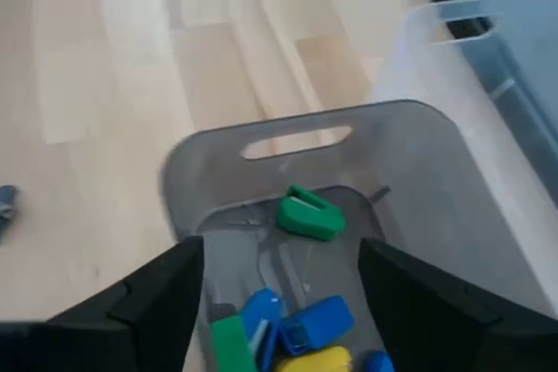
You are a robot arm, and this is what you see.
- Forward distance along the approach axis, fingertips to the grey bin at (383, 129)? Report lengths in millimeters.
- Roughly 85 mm
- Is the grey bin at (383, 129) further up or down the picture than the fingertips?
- Up
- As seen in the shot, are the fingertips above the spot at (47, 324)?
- Yes
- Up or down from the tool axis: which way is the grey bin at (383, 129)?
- Up
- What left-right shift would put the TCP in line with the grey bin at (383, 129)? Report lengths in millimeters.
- Right 56 mm
